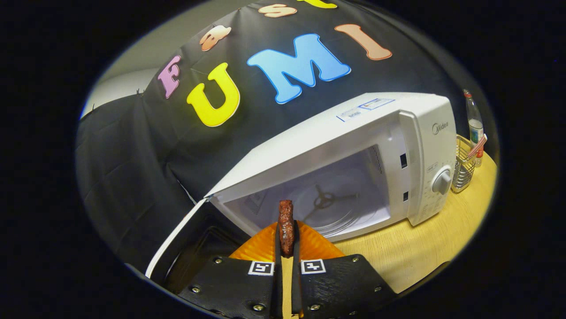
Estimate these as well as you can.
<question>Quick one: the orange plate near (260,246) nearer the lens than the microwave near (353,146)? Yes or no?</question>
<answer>yes</answer>
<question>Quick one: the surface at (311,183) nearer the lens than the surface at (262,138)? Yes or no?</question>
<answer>yes</answer>
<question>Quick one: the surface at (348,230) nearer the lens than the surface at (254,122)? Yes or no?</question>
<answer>yes</answer>
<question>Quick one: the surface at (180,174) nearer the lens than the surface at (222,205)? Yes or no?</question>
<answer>no</answer>
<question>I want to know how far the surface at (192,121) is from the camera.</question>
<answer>24 inches</answer>
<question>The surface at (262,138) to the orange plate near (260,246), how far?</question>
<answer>22 inches</answer>
